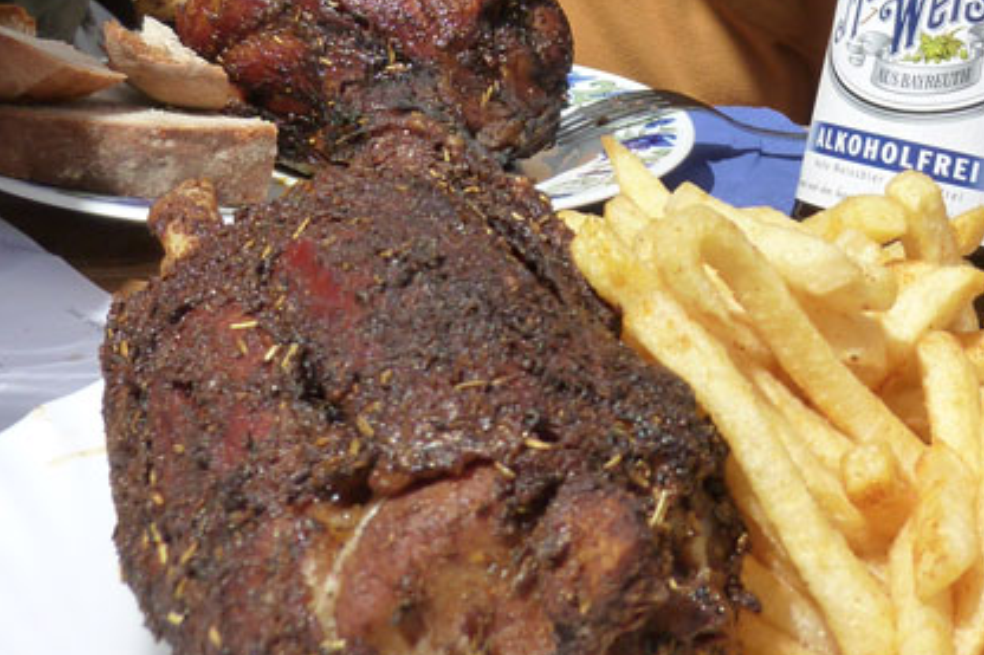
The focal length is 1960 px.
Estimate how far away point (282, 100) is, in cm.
62.9
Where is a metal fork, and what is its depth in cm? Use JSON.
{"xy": [639, 112], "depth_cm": 67.9}
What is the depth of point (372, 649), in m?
0.33
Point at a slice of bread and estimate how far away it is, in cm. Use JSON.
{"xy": [72, 135], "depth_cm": 57.5}
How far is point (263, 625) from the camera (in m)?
0.33
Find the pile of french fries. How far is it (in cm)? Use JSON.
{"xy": [923, 554], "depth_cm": 35.8}
